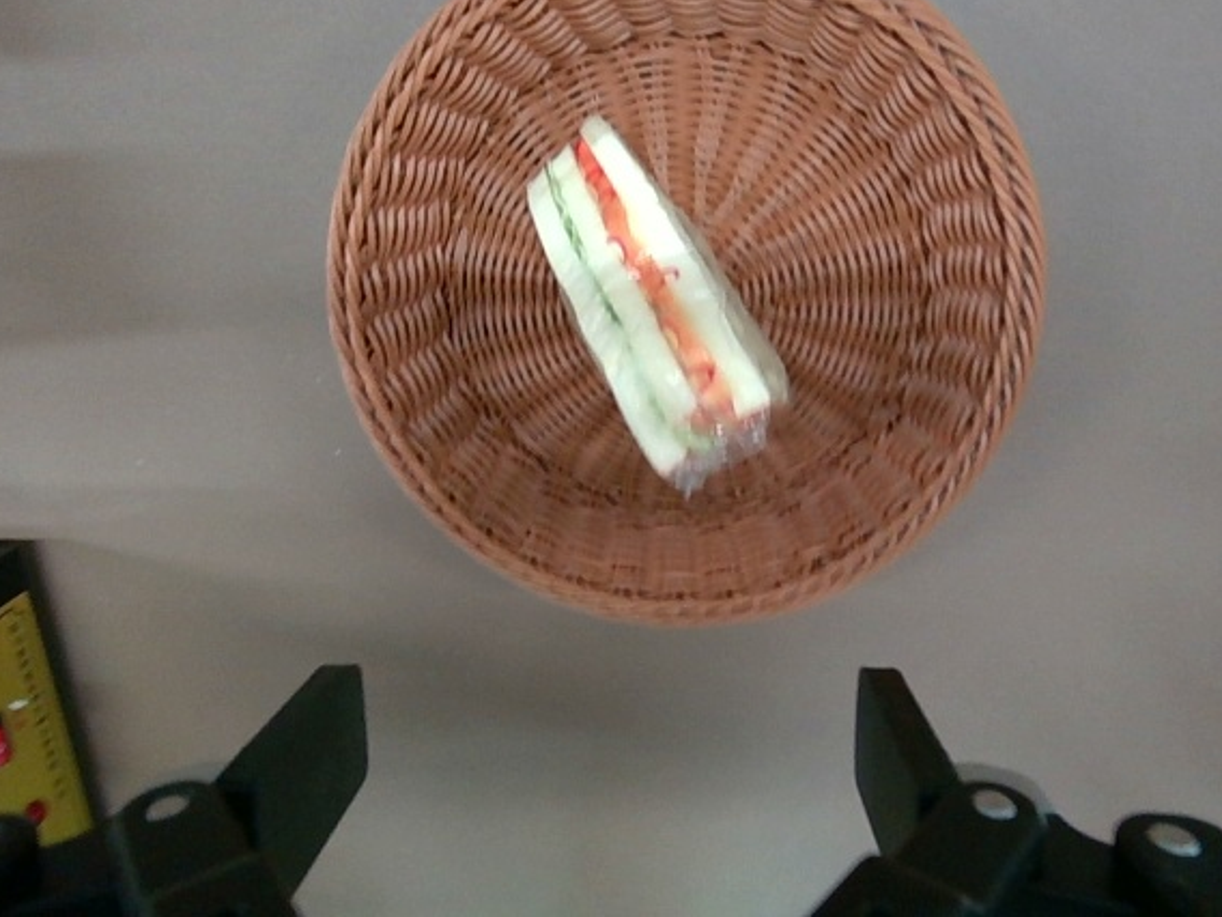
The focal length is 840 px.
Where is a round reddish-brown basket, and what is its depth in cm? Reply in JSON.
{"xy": [442, 143], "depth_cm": 34.4}
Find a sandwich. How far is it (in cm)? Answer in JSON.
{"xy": [646, 304], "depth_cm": 29.7}
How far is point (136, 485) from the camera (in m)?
0.430
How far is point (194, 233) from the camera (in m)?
0.388
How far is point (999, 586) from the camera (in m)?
0.444
